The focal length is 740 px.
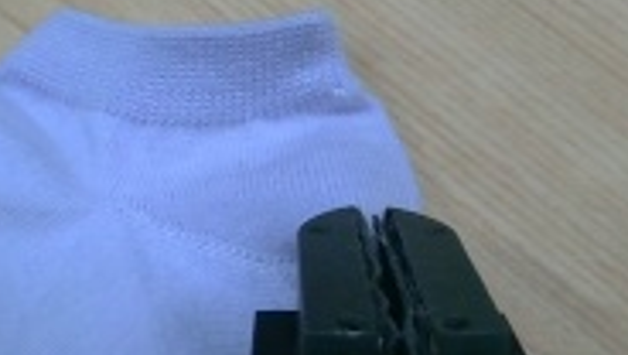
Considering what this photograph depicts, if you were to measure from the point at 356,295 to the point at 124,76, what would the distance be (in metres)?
0.06

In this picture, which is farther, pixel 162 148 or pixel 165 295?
pixel 162 148

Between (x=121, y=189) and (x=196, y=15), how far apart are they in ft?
0.17

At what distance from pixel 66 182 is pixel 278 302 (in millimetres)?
42

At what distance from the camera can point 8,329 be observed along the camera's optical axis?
9.6 centimetres

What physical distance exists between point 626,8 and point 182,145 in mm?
89

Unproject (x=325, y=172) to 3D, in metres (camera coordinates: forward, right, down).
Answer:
(0.110, 0.002, -0.001)

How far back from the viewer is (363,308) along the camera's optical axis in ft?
0.26

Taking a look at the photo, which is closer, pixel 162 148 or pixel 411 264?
pixel 411 264

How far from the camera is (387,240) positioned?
95 millimetres

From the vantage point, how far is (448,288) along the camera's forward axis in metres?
0.08

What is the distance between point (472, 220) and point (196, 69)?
5.1cm

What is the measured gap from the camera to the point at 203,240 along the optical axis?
0.10 m

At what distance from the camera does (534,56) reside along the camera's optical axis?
0.14 m

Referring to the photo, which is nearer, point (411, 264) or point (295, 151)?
point (411, 264)

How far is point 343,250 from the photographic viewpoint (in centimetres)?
9.0

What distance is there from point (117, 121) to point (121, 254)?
0.096 ft

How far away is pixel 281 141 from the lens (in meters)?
0.12

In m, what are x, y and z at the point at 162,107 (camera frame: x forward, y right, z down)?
(0.122, -0.025, -0.011)

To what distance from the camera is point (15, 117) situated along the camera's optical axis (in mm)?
126

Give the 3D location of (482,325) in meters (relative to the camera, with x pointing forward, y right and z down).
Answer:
(0.073, 0.017, 0.015)
